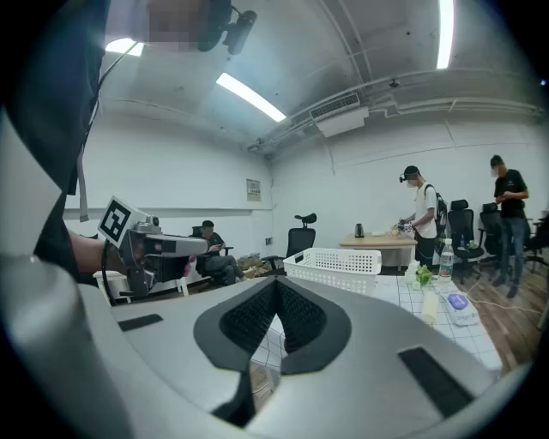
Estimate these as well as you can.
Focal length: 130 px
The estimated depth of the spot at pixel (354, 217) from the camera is 239 centimetres.
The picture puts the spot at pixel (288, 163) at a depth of 338 centimetres.
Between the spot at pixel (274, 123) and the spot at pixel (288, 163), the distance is 113 centimetres.
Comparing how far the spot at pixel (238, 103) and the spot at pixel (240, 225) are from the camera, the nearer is the spot at pixel (238, 103).
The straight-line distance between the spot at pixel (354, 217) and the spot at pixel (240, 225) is 250 centimetres.
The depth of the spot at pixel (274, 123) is 253 centimetres.
